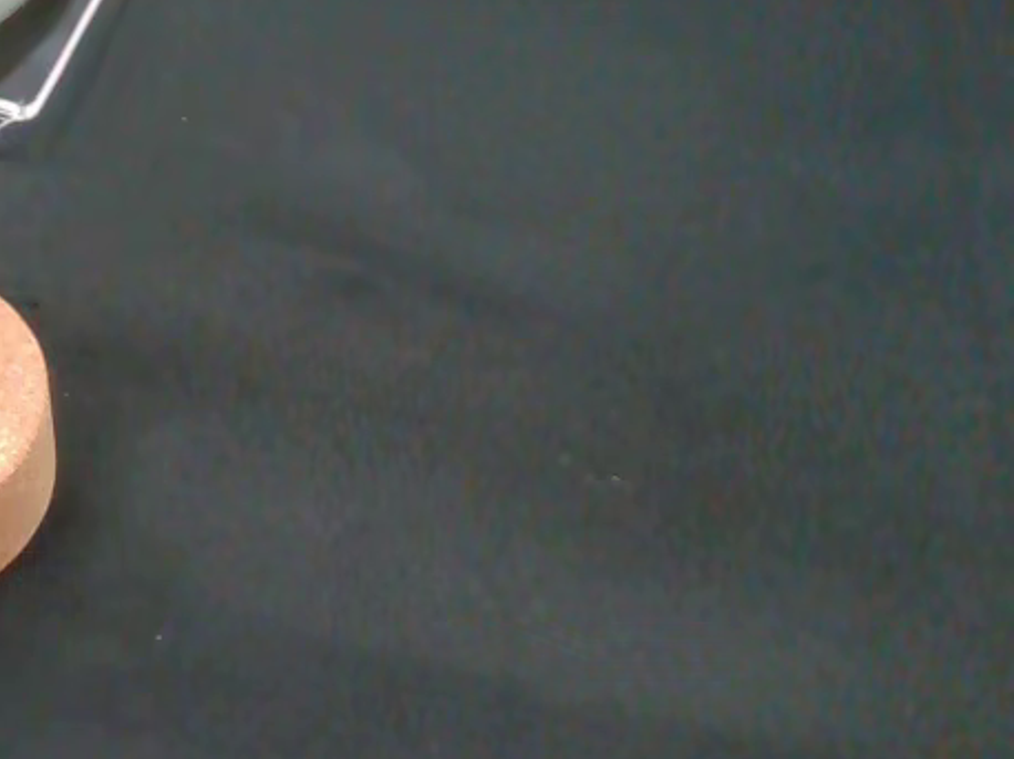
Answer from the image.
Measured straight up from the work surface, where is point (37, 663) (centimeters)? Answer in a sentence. Point (37, 663) is 0.0 centimetres above the work surface.
